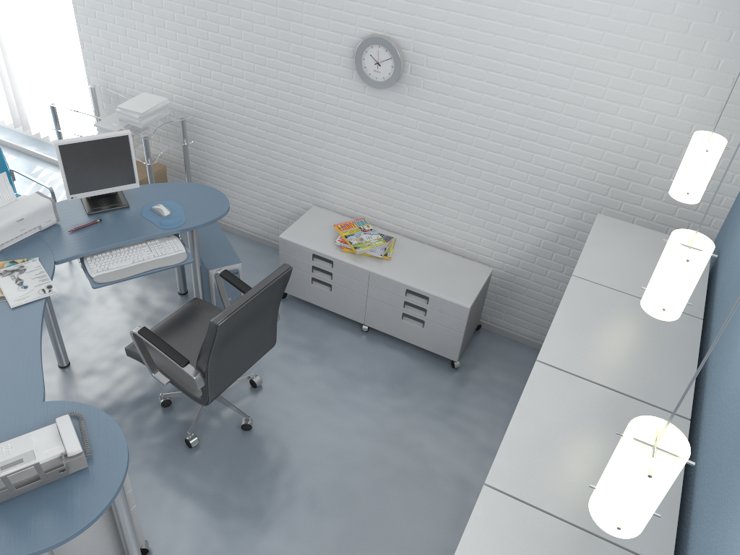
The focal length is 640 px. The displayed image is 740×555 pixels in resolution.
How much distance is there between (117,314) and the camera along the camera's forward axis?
154 inches

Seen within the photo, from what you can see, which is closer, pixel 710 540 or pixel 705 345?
pixel 710 540

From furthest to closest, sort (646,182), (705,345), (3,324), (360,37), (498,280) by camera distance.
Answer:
(498,280), (360,37), (646,182), (3,324), (705,345)

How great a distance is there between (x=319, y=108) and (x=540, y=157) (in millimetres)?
1328

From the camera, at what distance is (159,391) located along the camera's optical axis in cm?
347

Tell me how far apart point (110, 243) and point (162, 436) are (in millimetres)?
1006

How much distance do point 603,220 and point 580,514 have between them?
5.40ft

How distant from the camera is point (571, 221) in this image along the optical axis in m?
3.46

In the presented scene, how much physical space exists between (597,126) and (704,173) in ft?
2.62

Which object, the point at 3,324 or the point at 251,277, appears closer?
the point at 3,324

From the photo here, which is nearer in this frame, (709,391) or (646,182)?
(709,391)

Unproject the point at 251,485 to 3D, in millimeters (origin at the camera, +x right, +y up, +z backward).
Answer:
(-569, -995, -3068)

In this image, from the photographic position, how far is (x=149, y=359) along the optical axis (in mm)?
2983

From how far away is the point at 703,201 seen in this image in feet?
10.1

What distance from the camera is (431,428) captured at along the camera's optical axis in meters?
3.43

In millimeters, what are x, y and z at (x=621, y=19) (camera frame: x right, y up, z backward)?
(1111, 1143, -2836)

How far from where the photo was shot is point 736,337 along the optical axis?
2069 millimetres

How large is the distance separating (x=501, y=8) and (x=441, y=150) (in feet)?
2.68

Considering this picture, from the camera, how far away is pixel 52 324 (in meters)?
3.34

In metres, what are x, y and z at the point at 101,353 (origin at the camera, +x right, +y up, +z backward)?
(-1.53, -0.43, -3.65)

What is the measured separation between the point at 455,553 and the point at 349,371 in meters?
2.07

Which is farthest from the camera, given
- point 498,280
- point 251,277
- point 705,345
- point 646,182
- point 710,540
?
point 251,277

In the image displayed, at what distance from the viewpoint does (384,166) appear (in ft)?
12.5
